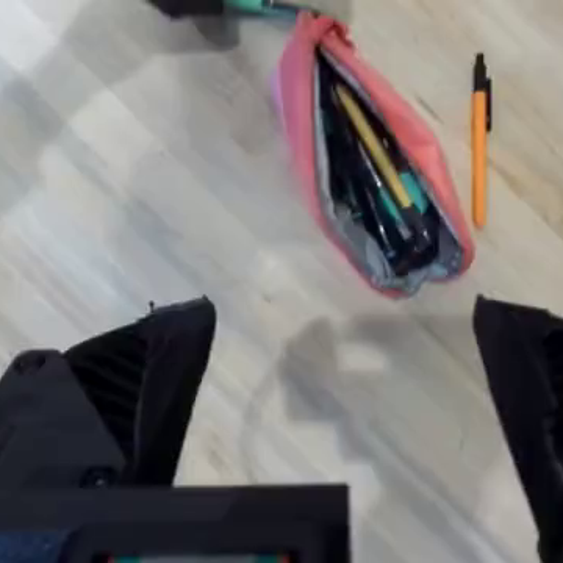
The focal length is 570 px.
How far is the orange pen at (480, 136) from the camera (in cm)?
47.6
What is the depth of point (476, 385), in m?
0.474
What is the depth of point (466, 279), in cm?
47.7
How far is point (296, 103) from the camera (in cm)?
42.9
